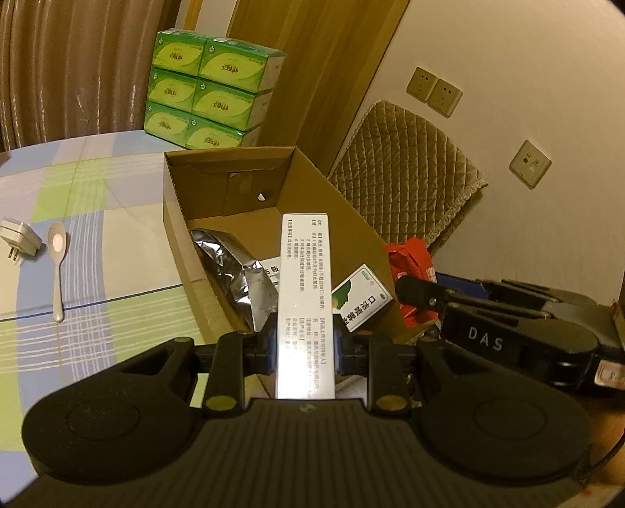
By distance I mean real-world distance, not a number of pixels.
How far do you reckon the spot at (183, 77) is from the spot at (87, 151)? about 10.3 in
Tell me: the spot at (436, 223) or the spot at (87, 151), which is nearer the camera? the spot at (87, 151)
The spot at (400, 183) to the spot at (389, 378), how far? about 30.0 in
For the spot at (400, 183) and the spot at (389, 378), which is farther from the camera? the spot at (400, 183)
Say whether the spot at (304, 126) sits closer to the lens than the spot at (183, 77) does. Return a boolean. false
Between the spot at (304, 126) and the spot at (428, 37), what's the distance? about 19.2 in
